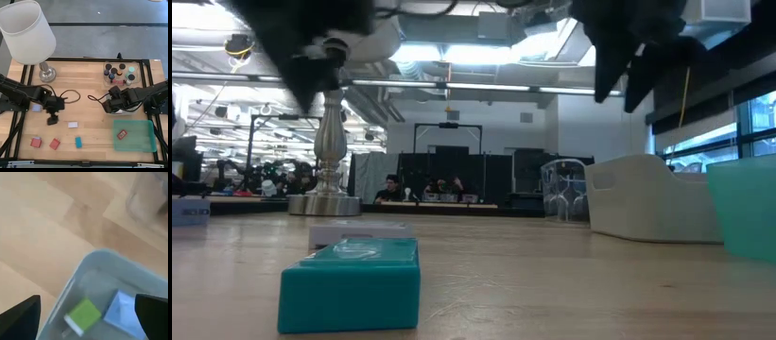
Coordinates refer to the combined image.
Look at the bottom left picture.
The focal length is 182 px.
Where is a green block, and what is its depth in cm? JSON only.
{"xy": [83, 314], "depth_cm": 22.4}
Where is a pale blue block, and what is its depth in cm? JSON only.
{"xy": [121, 313], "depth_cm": 23.0}
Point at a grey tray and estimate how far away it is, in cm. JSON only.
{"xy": [74, 292], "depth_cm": 26.0}
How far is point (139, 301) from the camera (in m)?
0.102
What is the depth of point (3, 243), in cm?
27.1
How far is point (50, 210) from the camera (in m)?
0.277
